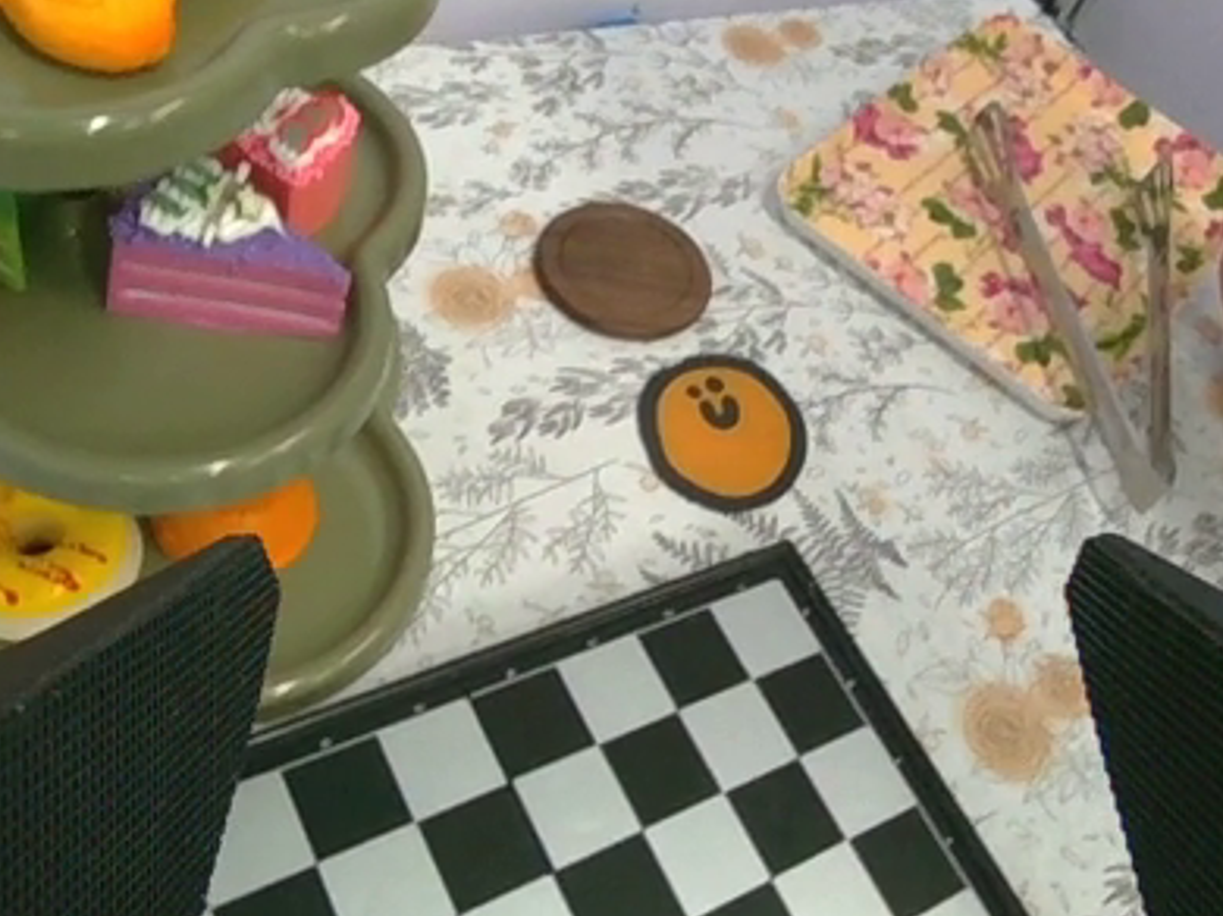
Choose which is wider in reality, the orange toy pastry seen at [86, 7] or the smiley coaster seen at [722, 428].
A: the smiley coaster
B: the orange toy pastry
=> A
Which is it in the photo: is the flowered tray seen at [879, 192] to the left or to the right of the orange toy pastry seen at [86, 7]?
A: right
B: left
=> A
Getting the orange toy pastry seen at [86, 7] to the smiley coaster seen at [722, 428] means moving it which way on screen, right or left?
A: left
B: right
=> B
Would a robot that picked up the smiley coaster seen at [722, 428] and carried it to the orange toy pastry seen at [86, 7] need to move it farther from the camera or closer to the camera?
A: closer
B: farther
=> A
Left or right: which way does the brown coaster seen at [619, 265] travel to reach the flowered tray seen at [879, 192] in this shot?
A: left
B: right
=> B
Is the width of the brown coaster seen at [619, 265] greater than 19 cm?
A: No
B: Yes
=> A
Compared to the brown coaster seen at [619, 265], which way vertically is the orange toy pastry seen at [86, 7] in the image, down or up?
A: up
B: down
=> A
